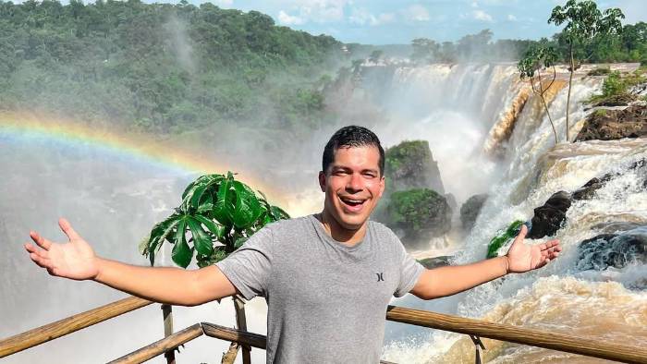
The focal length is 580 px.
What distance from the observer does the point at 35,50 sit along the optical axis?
4597 centimetres

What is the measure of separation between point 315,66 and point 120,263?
6161cm

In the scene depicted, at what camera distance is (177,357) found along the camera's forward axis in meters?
13.5

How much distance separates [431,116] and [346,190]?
27.3 metres

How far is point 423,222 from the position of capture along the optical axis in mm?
17641

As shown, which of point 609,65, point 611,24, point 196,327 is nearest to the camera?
point 196,327

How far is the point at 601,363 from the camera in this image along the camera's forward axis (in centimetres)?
439

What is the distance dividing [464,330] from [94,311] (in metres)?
1.27

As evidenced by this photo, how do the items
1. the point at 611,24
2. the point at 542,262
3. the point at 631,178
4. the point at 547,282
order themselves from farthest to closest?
the point at 611,24 → the point at 631,178 → the point at 547,282 → the point at 542,262

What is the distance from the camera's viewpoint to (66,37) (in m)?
47.7

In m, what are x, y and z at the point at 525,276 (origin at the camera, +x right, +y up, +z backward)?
(2.65, -1.24, -7.68)

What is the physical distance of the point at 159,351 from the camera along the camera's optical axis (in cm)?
232

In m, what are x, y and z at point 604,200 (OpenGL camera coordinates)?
(4.24, -0.27, -8.80)

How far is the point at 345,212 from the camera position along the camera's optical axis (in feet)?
5.07

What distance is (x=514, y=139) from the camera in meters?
17.1

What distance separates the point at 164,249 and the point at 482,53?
87.1 feet

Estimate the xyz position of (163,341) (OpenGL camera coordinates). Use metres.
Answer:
(-0.64, -0.64, -2.35)

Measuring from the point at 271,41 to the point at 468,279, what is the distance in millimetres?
58695

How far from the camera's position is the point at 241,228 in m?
2.67

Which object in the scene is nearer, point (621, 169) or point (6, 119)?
point (621, 169)

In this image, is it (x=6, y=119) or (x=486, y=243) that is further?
(x=6, y=119)

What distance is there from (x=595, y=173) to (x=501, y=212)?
2515 millimetres
